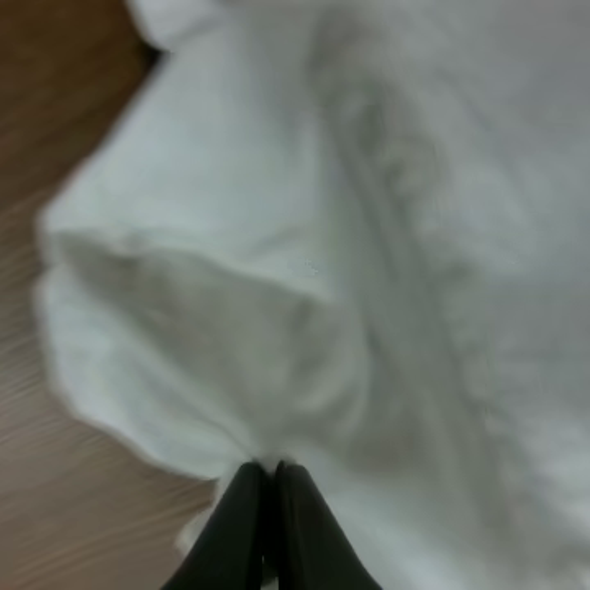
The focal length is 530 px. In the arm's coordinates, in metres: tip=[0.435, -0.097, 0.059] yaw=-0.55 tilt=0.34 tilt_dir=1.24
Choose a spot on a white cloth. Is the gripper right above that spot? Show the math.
White cloth: at (423, 228)
Spot straight below the gripper: (288, 383)
Offset right in the image ≈ 0.038 m
Offset up in the image ≈ 0.047 m
Image right, in the arm's axes = (cos(yaw), sin(yaw)) = (cos(-0.55), sin(-0.55)) = (0.853, -0.523)
Image up, in the arm's axes = (-sin(yaw), cos(yaw)) = (0.523, 0.853)
Move = offset right · image right + offset up · image up = 0.038 · (0.853, -0.523) + 0.047 · (0.523, 0.853) = (0.057, 0.020) m
New position = tip + move = (0.435, -0.097) + (0.057, 0.020) = (0.492, -0.077) m
Distance to move = √(0.057² + 0.020²) = 0.060 m
Lined up (within 0.02 m)? 0.060 ≥ 0.02, so no
